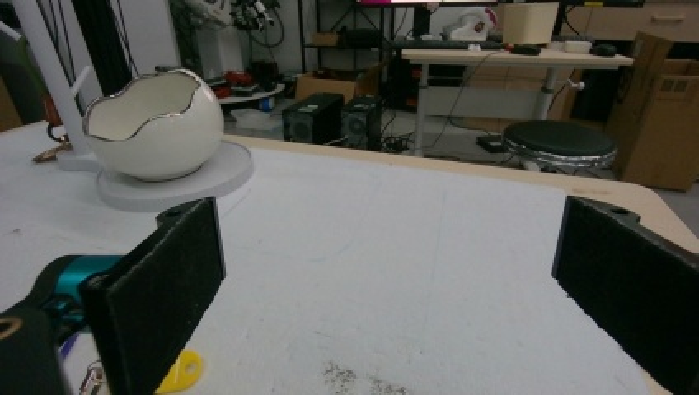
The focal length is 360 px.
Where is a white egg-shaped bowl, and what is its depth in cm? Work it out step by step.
Location: (154, 125)
Edges: (98, 157), (216, 98)
Apparent size = √((216 - 98)² + (157 - 98)²) = 132 px
True size ≈ 12.7 cm
Depth = focal length × true size / apparent size = 360 × 12.7 / 132 = 34.6 cm
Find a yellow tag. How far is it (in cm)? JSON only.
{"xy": [190, 362], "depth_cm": 20.4}
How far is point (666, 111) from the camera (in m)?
1.543
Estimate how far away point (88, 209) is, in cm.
35.6
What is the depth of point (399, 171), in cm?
42.6
